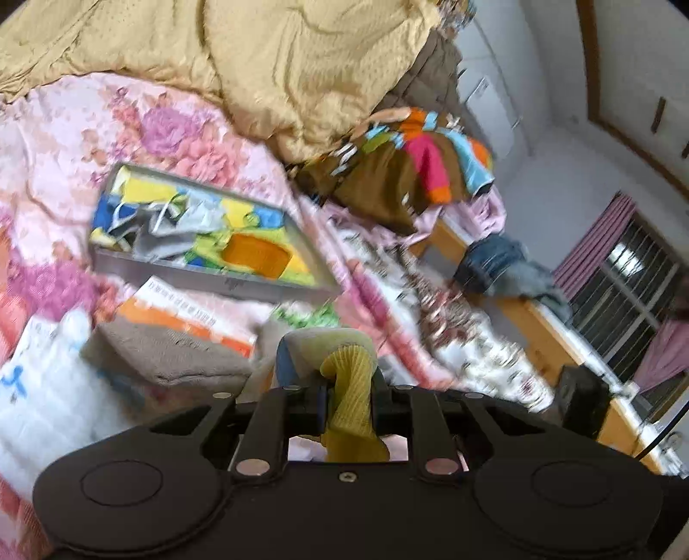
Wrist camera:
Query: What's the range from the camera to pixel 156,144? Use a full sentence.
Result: Along the camera's viewing axis, pixel 156,144 is 18.3 inches out.
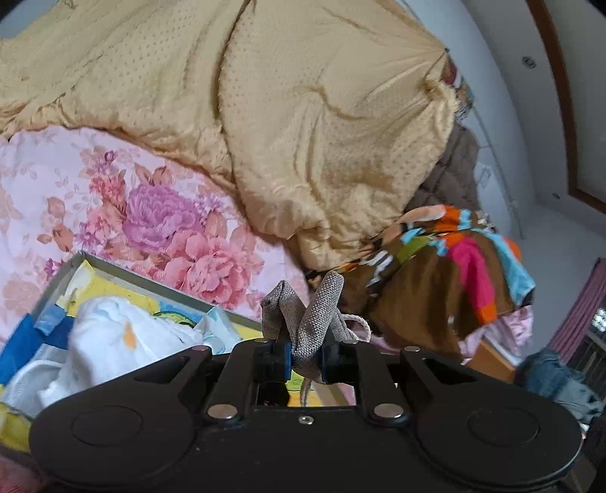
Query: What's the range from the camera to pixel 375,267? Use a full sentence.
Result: Along the camera's viewing axis, pixel 375,267 is 21.0 inches out.
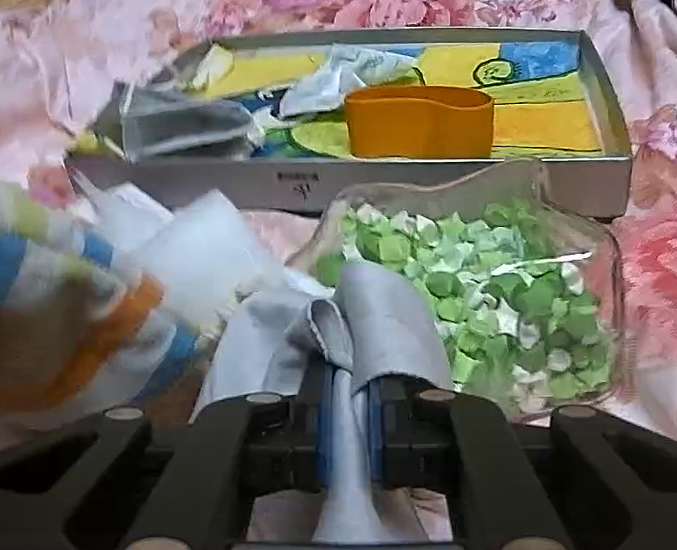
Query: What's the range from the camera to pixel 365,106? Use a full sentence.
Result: Along the camera's viewing axis, pixel 365,106 is 15.9 inches out.
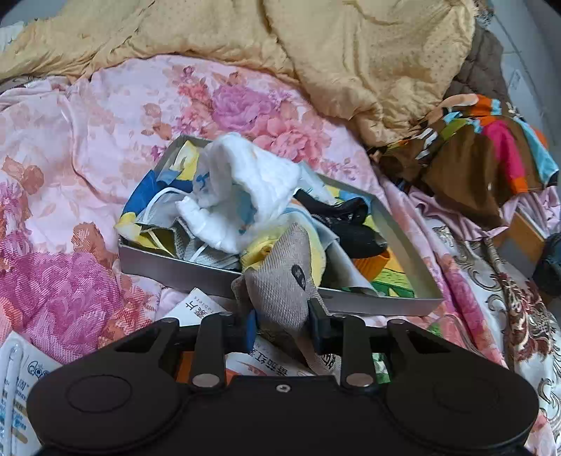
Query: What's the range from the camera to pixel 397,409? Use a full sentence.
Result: Along the camera's viewing axis, pixel 397,409 is 1.8 inches out.
